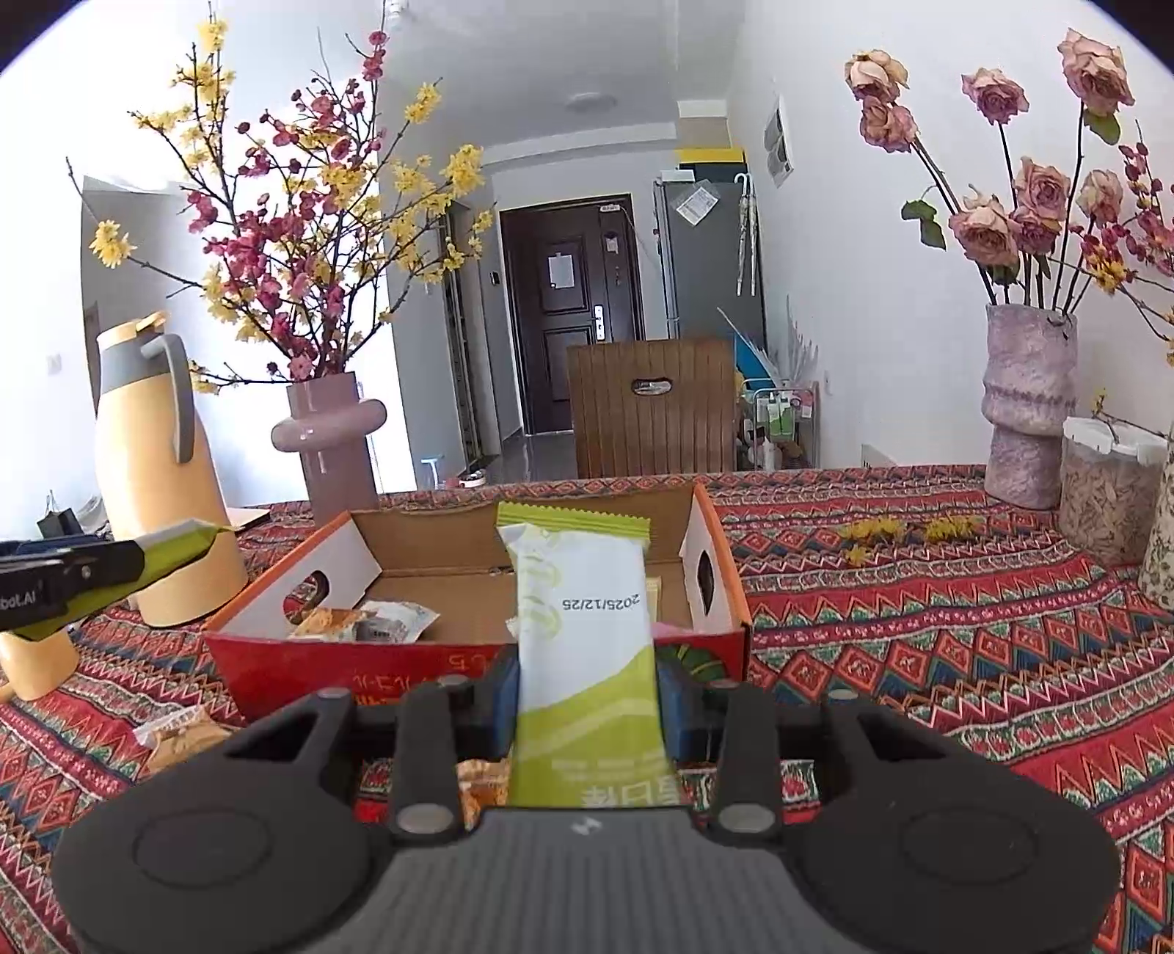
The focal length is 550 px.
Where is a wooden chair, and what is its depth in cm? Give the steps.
Pixel: (654, 412)
Opposite edges: (571, 412), (735, 404)
Span in pixels = sqrt((735 - 571)^2 + (412 - 404)^2) = 164 px
Actual span ≈ 38.2 cm
Depth = focal length * actual span / span in pixels = 550 * 38.2 / 164 = 128.1 cm
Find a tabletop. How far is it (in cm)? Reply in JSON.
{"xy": [954, 624], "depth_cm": 32.4}
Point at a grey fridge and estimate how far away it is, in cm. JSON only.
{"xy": [705, 257], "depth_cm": 275.9}
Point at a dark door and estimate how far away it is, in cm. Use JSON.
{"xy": [573, 309], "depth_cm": 461.7}
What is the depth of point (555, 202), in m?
4.005
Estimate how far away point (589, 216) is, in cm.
424.2
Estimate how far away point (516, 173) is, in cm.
389.4
